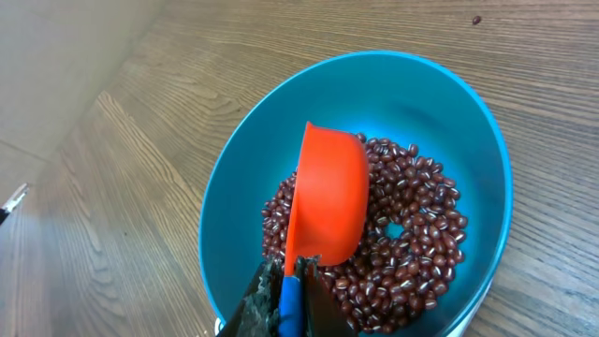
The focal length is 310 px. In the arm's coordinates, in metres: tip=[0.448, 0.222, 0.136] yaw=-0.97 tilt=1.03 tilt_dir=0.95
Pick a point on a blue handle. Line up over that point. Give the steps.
Blue handle: at (292, 296)
Where the gripper would land: (376, 302)
Offset right in the picture ≈ 0.009 m, ignoring height (the point only appears left of the landing spot because of the viewpoint)
Offset up in the picture ≈ -0.007 m
Picture right, in the arm's axes = (cos(yaw), sin(yaw)) = (cos(-0.97), sin(-0.97)) = (0.565, -0.825)
Picture up, in the arm's axes = (-sin(yaw), cos(yaw)) = (0.825, 0.565)
Move = offset right × picture right + offset up × picture up = 0.009 × (0.565, -0.825) + (-0.007) × (0.825, 0.565) = (-0.001, -0.011) m
New position = tip + move = (0.448, 0.222) + (-0.001, -0.011) = (0.447, 0.211) m
Distance to move = √((-0.001)² + (-0.011)²) = 0.011 m
Lined up before moving (within 0.02 m)? 0.011 < 0.02, so yes
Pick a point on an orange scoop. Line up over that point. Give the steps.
Orange scoop: at (328, 218)
Where the gripper would land: (376, 302)
Offset right in the picture ≈ 0.005 m, ignoring height (the point only appears left of the landing spot because of the viewpoint)
Offset up in the picture ≈ 0.023 m
Picture right, in the arm's axes = (cos(yaw), sin(yaw)) = (cos(-0.97), sin(-0.97)) = (0.565, -0.825)
Picture up, in the arm's axes = (-sin(yaw), cos(yaw)) = (0.825, 0.565)
Move = offset right × picture right + offset up × picture up = 0.005 × (0.565, -0.825) + 0.023 × (0.825, 0.565) = (0.022, 0.009) m
New position = tip + move = (0.448, 0.222) + (0.022, 0.009) = (0.470, 0.231) m
Distance to move = √(0.022² + 0.009²) = 0.024 m
Lined up before moving (within 0.02 m)? 0.024 ≥ 0.02, so no
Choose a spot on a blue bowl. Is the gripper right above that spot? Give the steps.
Blue bowl: at (386, 94)
Where the gripper would land: (376, 302)
Offset right in the picture ≈ 0.026 m
Offset up in the picture ≈ 0.117 m
Picture right, in the arm's axes = (cos(yaw), sin(yaw)) = (cos(-0.97), sin(-0.97)) = (0.565, -0.825)
Picture up, in the arm's axes = (-sin(yaw), cos(yaw)) = (0.825, 0.565)
Move = offset right × picture right + offset up × picture up = 0.026 × (0.565, -0.825) + 0.117 × (0.825, 0.565) = (0.111, 0.045) m
New position = tip + move = (0.448, 0.222) + (0.111, 0.045) = (0.559, 0.267) m
Distance to move = √(0.111² + 0.045²) = 0.120 m
Lined up (within 0.02 m)? 0.120 ≥ 0.02, so no
